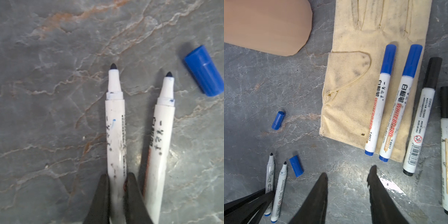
Q: Question for the scene: gripper goes 30 cm ahead in its facing direction — is the beige glove at (347, 93) still beyond it? Answer in JSON.
A: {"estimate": false}
Q: For alignment with the beige glove at (347, 93), how should the TCP move sideways and vertically in the tool frame (cm)? Answer in JSON. Positive means right and up.
A: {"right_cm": 0.1, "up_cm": 2.0}
